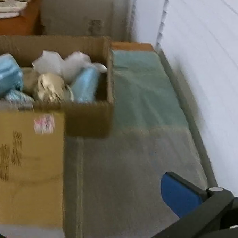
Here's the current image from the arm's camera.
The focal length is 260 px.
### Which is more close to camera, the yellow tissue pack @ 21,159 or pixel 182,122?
The yellow tissue pack @ 21,159 is closer to the camera.

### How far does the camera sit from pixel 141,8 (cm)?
79.9 cm from the camera.

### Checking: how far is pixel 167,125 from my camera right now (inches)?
The camera is 13.8 in from pixel 167,125.

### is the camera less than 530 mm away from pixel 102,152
yes

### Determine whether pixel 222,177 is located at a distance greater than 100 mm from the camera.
yes

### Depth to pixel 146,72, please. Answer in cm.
43.3 cm or so.

